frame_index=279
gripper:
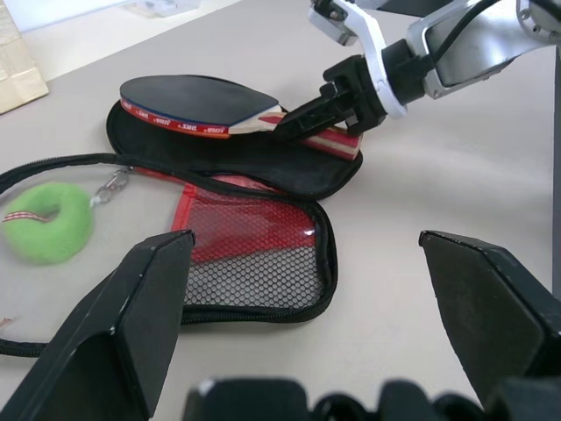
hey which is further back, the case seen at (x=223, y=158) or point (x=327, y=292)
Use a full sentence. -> Of the case seen at (x=223, y=158) and point (x=327, y=292), the camera is farther from the case seen at (x=223, y=158).
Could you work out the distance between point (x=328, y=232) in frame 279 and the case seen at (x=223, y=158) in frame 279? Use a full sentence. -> Between point (x=328, y=232) in frame 279 and the case seen at (x=223, y=158) in frame 279, the distance is 12.3 cm.
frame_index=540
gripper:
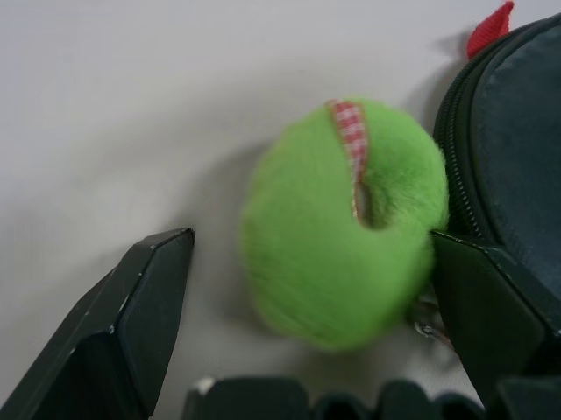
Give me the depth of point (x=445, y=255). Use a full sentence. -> In camera coordinates, point (x=445, y=255) has a depth of 9.1 cm.
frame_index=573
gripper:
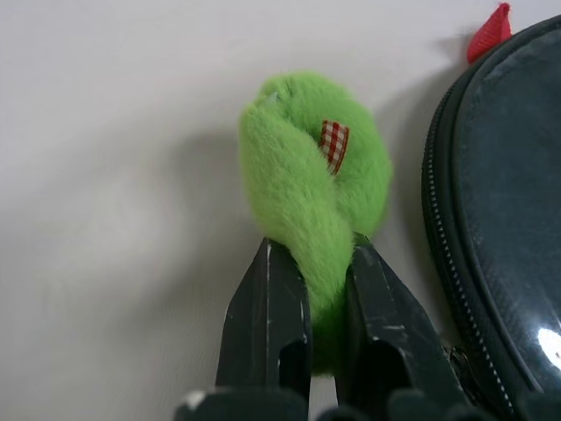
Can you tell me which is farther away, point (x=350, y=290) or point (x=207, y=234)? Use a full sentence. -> Of point (x=350, y=290) and point (x=207, y=234), the one with the larger depth is point (x=207, y=234).
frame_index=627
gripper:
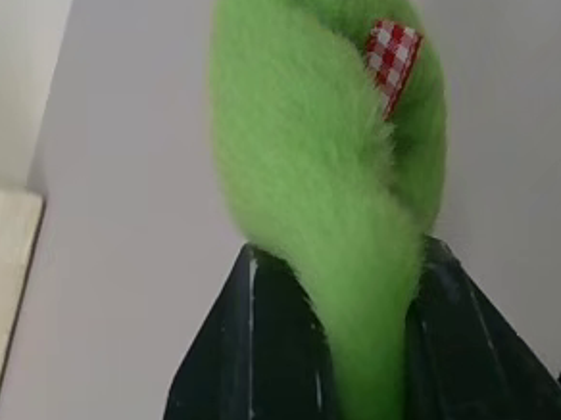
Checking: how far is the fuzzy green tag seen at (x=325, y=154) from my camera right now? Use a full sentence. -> The estimated depth of the fuzzy green tag seen at (x=325, y=154) from the camera is 7.2 cm.
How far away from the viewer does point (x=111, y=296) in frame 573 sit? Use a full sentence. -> Relative to the camera, point (x=111, y=296) in frame 573 sits at a depth of 9.8 cm.
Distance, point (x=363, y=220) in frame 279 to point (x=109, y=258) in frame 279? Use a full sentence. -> A straight line from point (x=363, y=220) in frame 279 to point (x=109, y=258) in frame 279 would be 19.9 cm long.
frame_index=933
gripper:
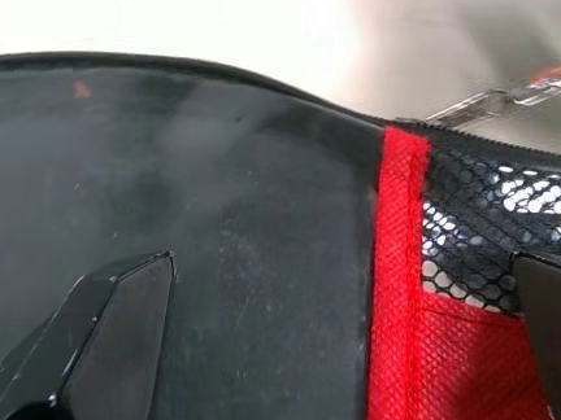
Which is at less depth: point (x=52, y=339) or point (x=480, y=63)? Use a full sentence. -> Comparing point (x=52, y=339) and point (x=480, y=63), the smaller distance from the camera belongs to point (x=52, y=339).
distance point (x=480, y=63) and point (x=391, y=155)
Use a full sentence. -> A string stretched from point (x=480, y=63) to point (x=391, y=155) would measure 9.9 cm.
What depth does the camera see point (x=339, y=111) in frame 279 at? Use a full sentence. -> The depth of point (x=339, y=111) in frame 279 is 27.5 cm.
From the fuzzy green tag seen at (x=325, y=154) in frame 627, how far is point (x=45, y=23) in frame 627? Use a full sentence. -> The actual distance between the fuzzy green tag seen at (x=325, y=154) in frame 627 and point (x=45, y=23) in frame 627 is close to 37.1 cm.
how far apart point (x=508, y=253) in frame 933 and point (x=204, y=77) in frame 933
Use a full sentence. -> The real-world distance between point (x=508, y=253) in frame 933 and point (x=204, y=77) in frame 933 is approximately 9.4 cm.
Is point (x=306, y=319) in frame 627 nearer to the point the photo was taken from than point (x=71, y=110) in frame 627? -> Yes
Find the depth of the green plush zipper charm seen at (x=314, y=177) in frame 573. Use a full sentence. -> Along the camera's viewing axis, the green plush zipper charm seen at (x=314, y=177) in frame 573 is 8.0 cm out.
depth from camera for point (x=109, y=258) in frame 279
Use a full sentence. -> The range from the camera to point (x=109, y=258) in frame 279 is 25.2 cm.
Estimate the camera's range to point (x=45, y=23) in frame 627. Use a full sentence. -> The depth of point (x=45, y=23) in frame 627 is 40.5 cm.
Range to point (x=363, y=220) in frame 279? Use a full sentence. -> The range from the camera to point (x=363, y=220) in frame 279 is 28.7 cm.
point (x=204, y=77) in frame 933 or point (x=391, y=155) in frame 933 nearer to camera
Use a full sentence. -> Of point (x=204, y=77) in frame 933 and point (x=391, y=155) in frame 933, the one in front from the camera's view is point (x=391, y=155) in frame 933.
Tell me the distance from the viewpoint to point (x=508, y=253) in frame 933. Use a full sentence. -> The depth of point (x=508, y=253) in frame 933 is 10.9 cm.
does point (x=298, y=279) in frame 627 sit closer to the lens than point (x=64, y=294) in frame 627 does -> Yes
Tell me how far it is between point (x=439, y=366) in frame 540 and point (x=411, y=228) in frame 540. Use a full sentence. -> The distance of point (x=439, y=366) in frame 540 from point (x=411, y=228) in frame 540 is about 4.2 cm.
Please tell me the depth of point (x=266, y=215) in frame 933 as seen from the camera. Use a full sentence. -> The range from the camera to point (x=266, y=215) in frame 933 is 12.3 cm.
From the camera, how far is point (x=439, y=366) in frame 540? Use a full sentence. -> The distance between the lens and point (x=439, y=366) in frame 540 is 9.9 cm.
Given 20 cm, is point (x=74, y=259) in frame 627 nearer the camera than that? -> No
